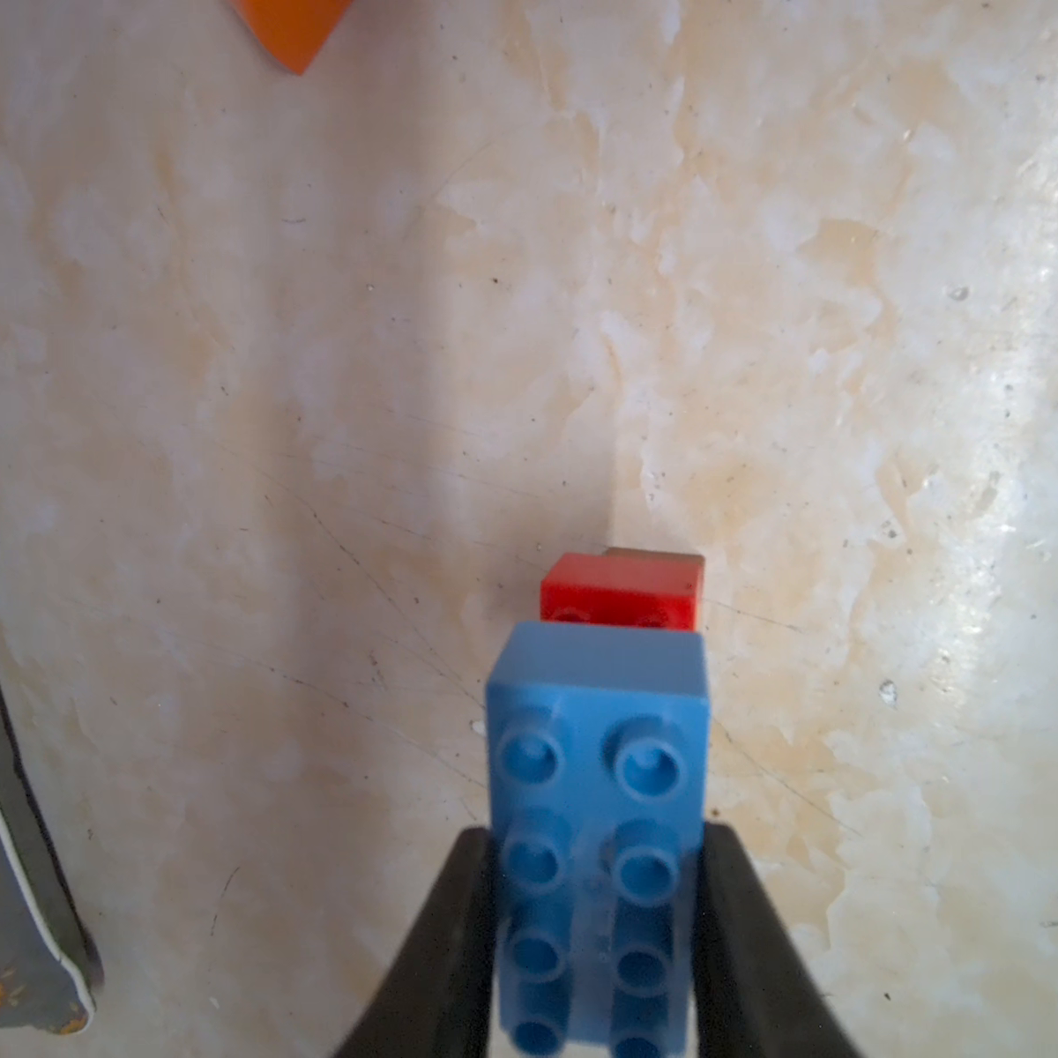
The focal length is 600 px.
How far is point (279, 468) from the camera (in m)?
0.22
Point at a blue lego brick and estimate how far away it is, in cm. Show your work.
Pixel: (597, 696)
Endpoints: (495, 836), (700, 845)
Span in pixels = √((700 - 495)² + (845 - 836)²) = 205 px
Physical span ≈ 2.8 cm
Distance from the camera = focal length × physical span / span in pixels = 600 × 2.8 / 205 = 8.2 cm
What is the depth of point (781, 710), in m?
0.20
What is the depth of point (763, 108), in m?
0.16
